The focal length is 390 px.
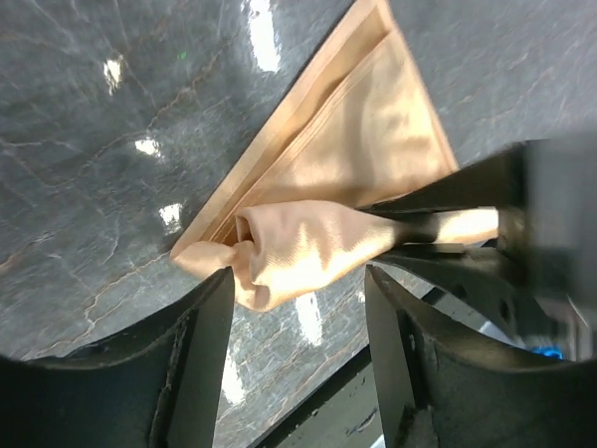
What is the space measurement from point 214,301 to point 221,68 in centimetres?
9.5

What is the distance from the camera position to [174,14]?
0.139 meters

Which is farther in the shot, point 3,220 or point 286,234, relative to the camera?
point 286,234

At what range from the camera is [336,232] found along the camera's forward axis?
18.8cm

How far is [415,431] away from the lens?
0.084 m

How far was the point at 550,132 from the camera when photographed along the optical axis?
428 millimetres

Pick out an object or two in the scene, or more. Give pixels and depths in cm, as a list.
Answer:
- roll (306, 246): 17.8 cm

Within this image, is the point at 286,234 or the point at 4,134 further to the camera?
the point at 286,234

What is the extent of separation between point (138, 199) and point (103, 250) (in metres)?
0.024

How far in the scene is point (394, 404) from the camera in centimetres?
10.2

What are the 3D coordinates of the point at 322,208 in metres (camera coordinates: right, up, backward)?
(0.012, 0.007, -0.191)

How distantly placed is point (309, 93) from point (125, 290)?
0.403 feet

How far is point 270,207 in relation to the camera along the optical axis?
18.0 cm

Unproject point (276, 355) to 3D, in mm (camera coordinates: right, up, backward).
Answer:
(-14, -82, -241)

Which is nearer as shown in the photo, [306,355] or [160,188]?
[160,188]

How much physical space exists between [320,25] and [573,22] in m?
0.332

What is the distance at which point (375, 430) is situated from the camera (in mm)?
369

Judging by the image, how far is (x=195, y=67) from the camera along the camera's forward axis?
0.150 m
